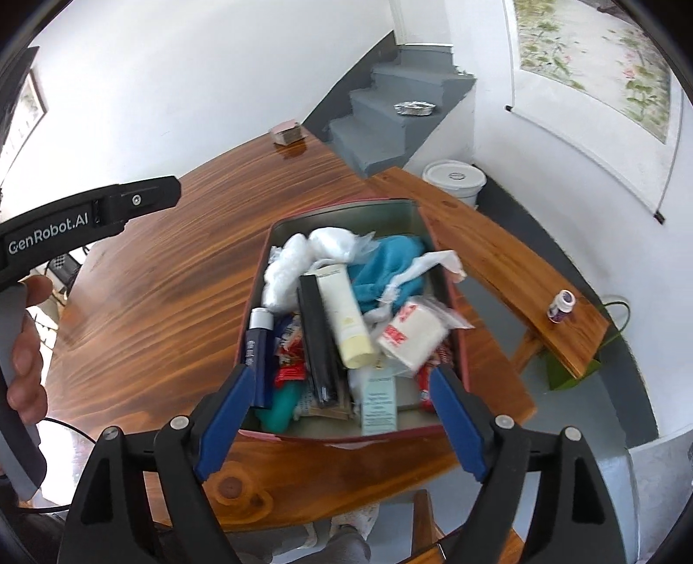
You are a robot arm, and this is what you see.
At which pixel can you see a tin, and how far away, in meters?
Answer: <432, 244>, 0.239 metres
